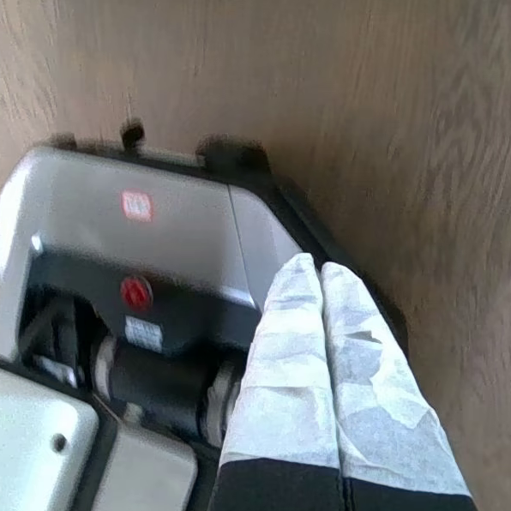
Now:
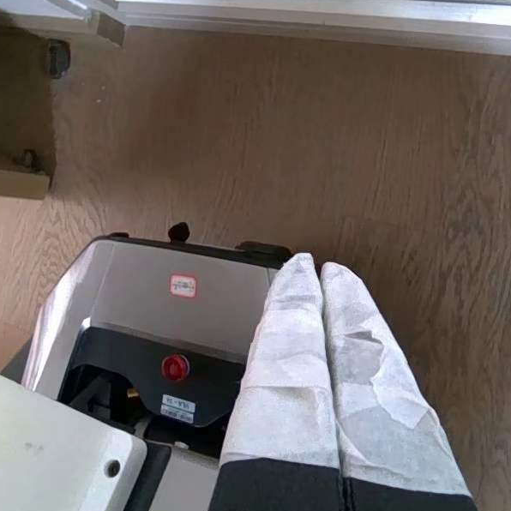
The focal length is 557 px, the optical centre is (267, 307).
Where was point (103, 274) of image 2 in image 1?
[49, 190]
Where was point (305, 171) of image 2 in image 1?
[278, 48]
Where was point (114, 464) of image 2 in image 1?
[60, 439]
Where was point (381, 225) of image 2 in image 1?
[364, 115]
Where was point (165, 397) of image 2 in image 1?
[129, 319]
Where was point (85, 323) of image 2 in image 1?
[35, 245]
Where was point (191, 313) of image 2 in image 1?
[149, 235]
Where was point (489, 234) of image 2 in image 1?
[486, 127]
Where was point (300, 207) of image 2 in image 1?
[273, 92]
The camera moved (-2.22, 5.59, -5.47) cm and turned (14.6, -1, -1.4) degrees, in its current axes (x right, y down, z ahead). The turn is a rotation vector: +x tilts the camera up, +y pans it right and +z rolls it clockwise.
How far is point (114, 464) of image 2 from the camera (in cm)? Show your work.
Match in image 1: (60, 439)
Lens distortion: small
With the camera's turn undone = (60, 439) rotated by (-14.6, 1, 1.4) degrees = (46, 595)
Parallax in y = 595 - 464 = 131 px
Pixels from centre = 595 - 307 = 288 px
Depth = (focal length * move down - pixels from centre * move ahead) / parallax = (557 * 5.59 - 288 * (-5.47)) / 131 = (3113.63 - (-1575.36)) / 131 = 4688.99 / 131 = 35.8 cm
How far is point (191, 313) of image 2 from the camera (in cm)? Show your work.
Match in image 1: (149, 235)
Lens distortion: small
With the camera's turn undone = (149, 235) rotated by (-14.6, 1, 1.4) degrees = (159, 375)
Parallax in y = 375 - 313 = 62 px
Pixels from centre = 375 - 307 = 68 px
Depth = (focal length * move down - pixels from centre * move ahead) / parallax = (557 * 5.59 - 68 * (-5.47)) / 62 = (3113.63 - (-371.96)) / 62 = 3485.59 / 62 = 56.2 cm
